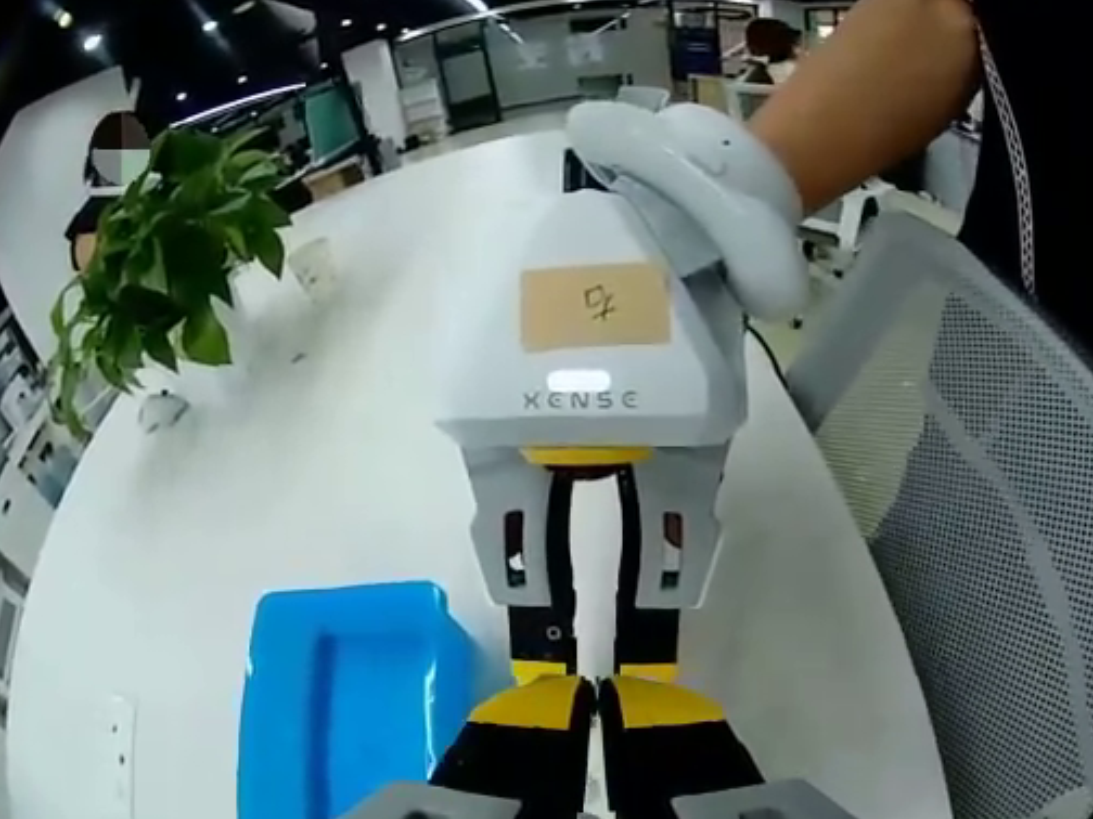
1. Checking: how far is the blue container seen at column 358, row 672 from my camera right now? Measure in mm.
about 222 mm
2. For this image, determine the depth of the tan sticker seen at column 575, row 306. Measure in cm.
about 7.4 cm
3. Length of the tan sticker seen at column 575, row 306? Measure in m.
about 0.025 m
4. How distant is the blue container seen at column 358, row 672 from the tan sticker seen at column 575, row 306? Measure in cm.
about 24.6 cm
